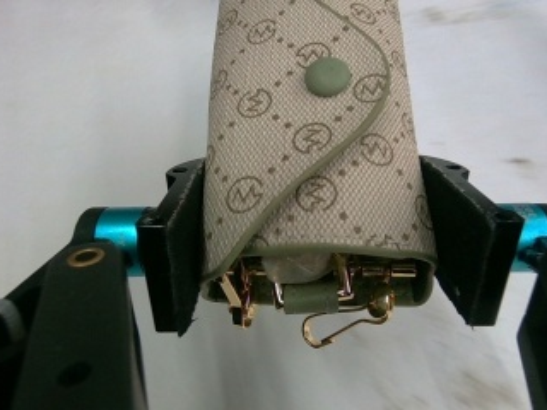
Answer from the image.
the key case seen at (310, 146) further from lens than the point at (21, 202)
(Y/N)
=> N
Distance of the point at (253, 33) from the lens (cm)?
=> 10.8
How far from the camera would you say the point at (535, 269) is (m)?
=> 0.081
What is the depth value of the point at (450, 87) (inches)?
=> 8.2
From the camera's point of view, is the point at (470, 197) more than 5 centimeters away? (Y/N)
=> Y
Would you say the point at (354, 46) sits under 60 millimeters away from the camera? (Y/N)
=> N
